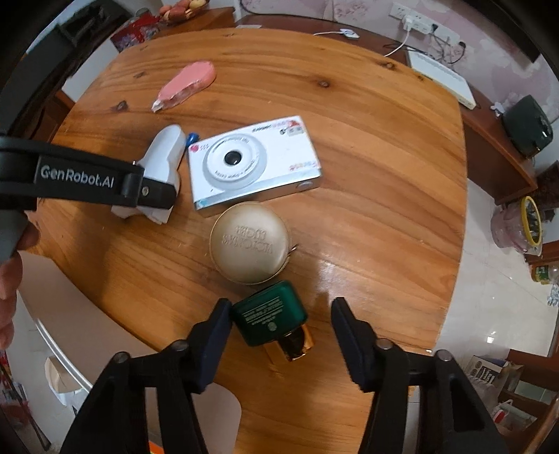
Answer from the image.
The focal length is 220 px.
breadth of the gold round case (cm) = 5.1
the gold round case distance to camera (cm) = 12.7
farther from viewpoint the dispenser vs the gold cap = dispenser
